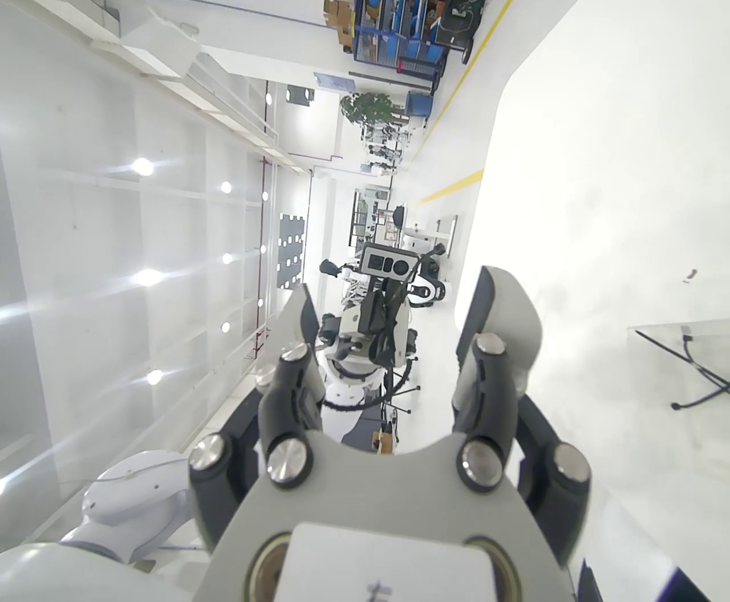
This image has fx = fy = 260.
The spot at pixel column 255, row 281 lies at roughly 7.251 m from the camera.
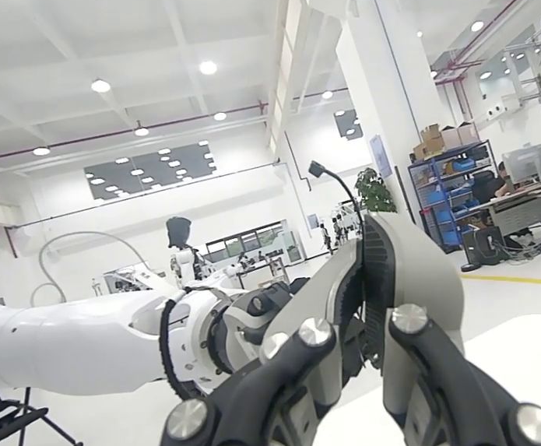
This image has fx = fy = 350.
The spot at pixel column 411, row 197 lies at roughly 4.146 m from the camera.
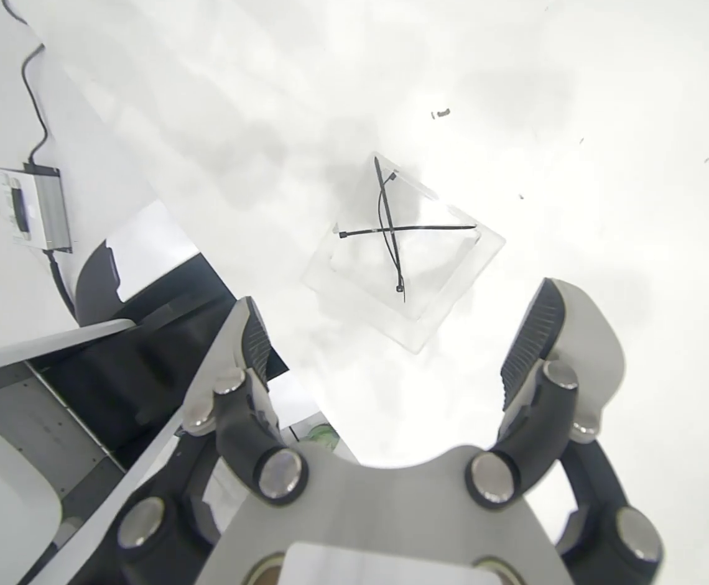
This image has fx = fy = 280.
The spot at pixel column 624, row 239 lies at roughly 0.167 m from the camera.
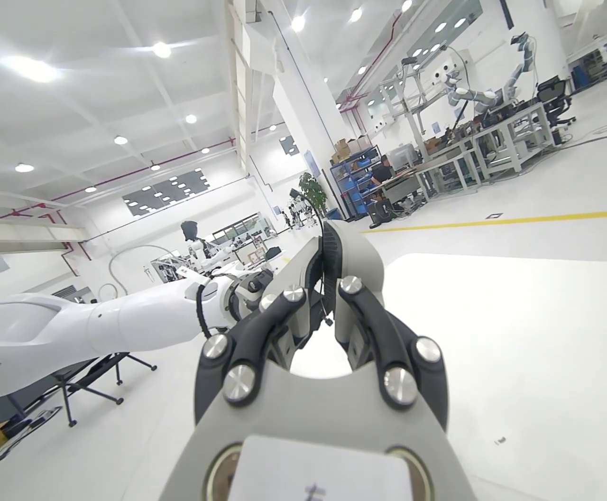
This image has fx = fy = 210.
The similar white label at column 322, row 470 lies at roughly 0.044 m from the camera.
